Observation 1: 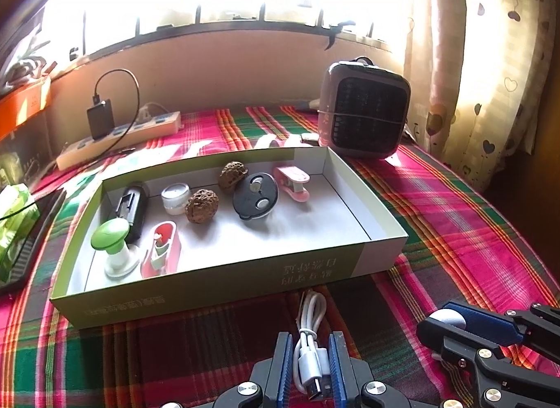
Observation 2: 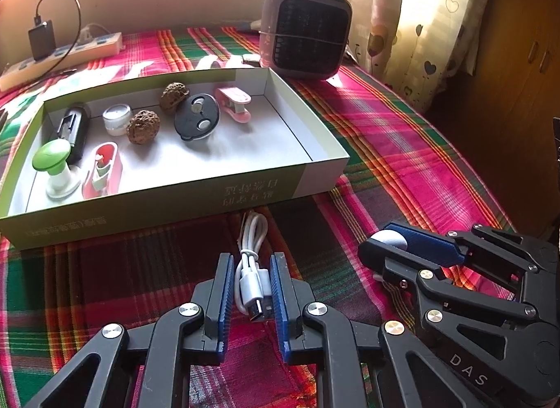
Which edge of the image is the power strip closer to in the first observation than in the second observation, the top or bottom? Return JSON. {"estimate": "bottom"}
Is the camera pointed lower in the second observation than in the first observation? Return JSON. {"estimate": "yes"}
